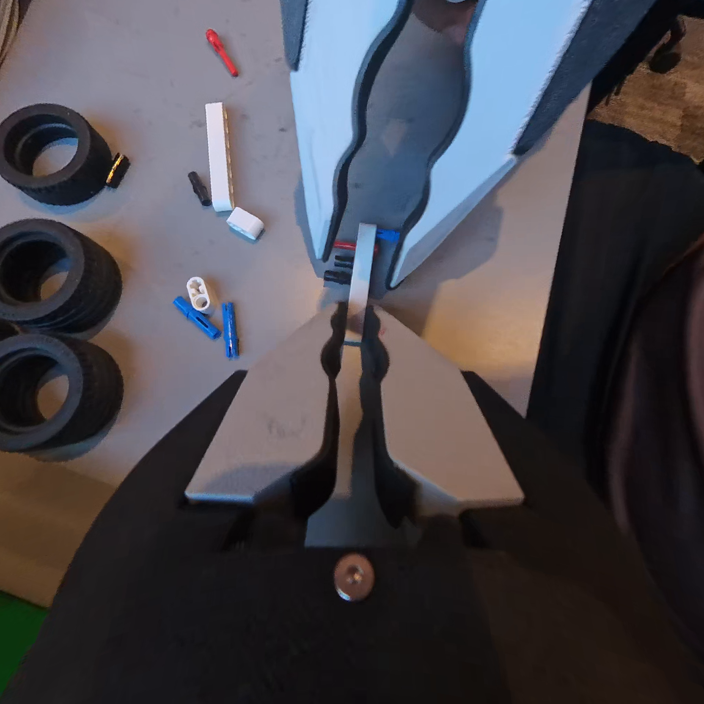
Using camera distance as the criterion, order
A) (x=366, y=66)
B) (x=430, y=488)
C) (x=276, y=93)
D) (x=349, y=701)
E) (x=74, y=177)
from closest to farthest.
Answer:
1. (x=349, y=701)
2. (x=430, y=488)
3. (x=366, y=66)
4. (x=74, y=177)
5. (x=276, y=93)

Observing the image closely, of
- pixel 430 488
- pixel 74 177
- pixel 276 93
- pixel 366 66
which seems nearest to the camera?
pixel 430 488

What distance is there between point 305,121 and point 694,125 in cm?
143.3

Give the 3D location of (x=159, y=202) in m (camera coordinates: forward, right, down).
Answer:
(0.159, -0.090, -0.071)

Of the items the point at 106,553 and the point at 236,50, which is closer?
the point at 106,553

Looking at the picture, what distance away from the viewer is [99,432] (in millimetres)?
145

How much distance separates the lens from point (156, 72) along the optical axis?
0.169 m

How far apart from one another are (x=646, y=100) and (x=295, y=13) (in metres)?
1.383

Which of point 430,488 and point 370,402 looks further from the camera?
point 370,402

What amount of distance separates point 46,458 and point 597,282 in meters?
0.338

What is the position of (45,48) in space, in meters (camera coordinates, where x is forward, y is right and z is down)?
(0.169, -0.154, -0.153)

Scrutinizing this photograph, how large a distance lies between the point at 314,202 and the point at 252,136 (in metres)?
0.071

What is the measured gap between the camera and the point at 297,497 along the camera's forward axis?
7.0 centimetres

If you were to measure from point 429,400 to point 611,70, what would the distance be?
0.870m

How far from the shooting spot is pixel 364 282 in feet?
0.488

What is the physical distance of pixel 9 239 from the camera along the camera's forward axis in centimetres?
13.3

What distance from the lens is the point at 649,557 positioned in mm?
202

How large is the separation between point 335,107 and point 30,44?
18.6 cm

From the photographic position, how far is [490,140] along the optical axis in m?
0.100

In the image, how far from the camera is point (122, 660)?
0.044 metres

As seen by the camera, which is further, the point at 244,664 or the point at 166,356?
the point at 166,356

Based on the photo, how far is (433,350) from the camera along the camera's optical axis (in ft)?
0.336

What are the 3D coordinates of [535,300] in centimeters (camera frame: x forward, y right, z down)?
(15.6, 8.6, -2.4)
